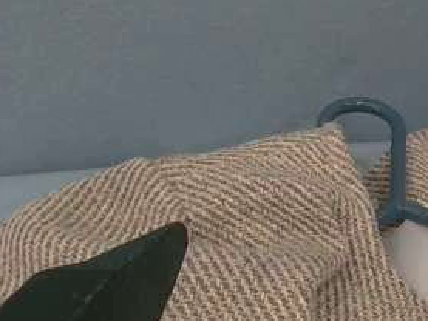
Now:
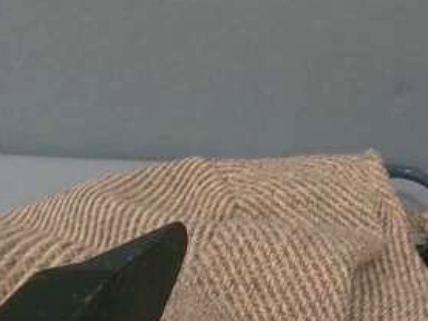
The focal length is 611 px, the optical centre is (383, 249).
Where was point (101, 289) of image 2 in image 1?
on the gripper
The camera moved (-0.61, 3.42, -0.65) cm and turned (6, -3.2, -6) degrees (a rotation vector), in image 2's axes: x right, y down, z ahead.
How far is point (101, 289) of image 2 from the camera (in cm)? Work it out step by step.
Same point in image 1: it moves with the camera, so can't triangulate
Depth by eye ≈ 9.3 cm
